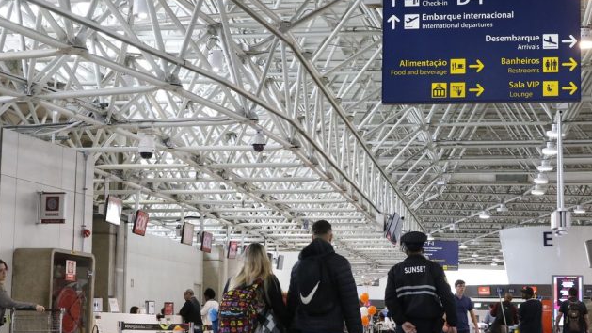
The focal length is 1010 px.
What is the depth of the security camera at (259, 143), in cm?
1710.9
